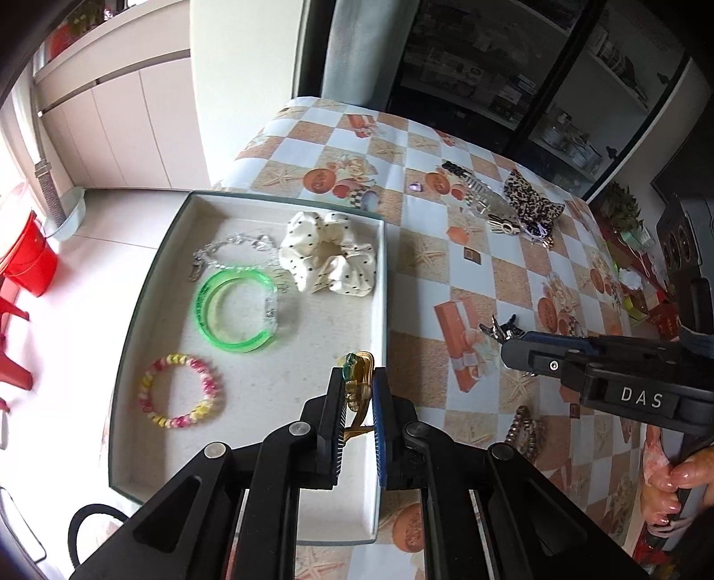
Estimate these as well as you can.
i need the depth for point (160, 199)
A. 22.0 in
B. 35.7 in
B

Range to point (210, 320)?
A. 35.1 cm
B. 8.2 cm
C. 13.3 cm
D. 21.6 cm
D

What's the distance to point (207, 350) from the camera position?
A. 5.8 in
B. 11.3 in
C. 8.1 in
C

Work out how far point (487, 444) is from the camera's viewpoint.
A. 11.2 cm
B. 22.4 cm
B

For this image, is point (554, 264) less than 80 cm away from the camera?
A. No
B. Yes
B

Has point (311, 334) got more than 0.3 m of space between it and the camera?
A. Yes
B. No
B

